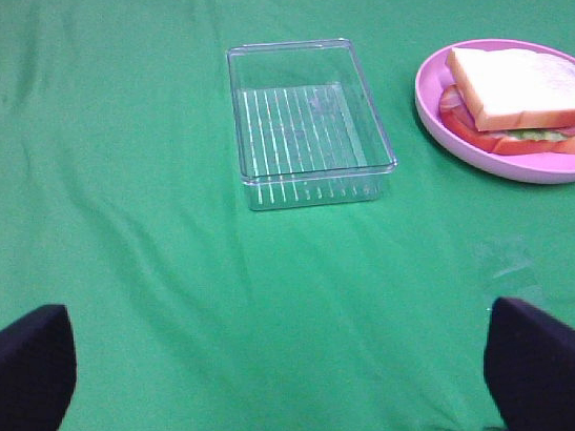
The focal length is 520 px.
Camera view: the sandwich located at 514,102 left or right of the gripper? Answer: With the gripper as reference, the sandwich located at 514,102 sits to the right.
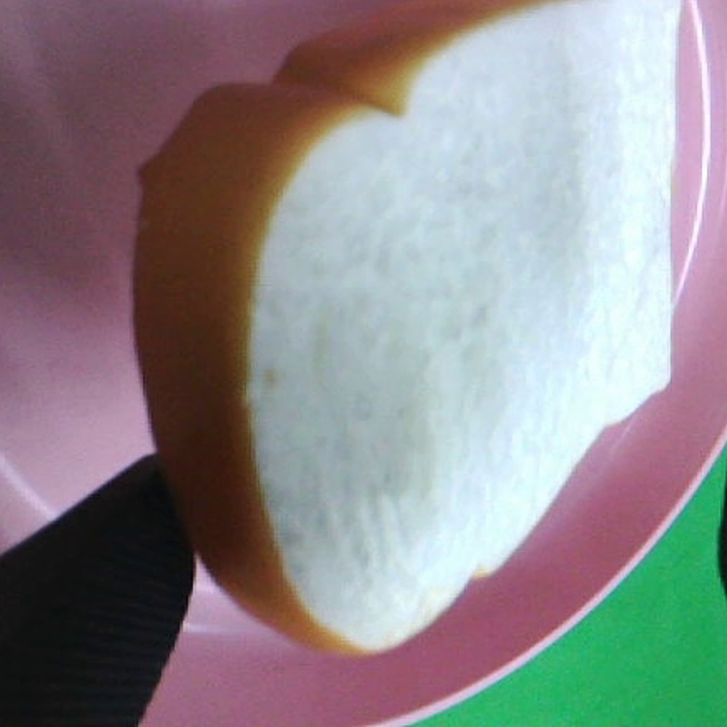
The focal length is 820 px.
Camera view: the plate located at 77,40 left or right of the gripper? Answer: With the gripper as reference, the plate located at 77,40 sits to the left.
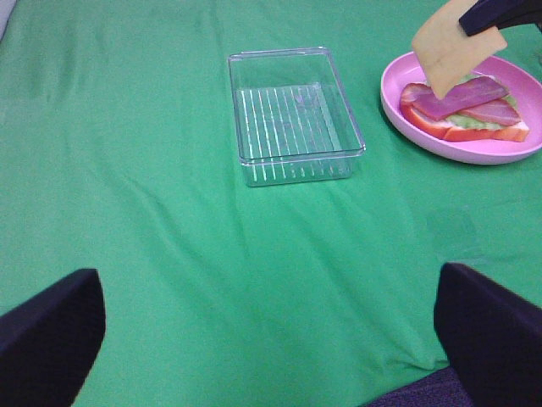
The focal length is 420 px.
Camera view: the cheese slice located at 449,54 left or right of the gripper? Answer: With the gripper as reference, the cheese slice located at 449,54 sits to the right.
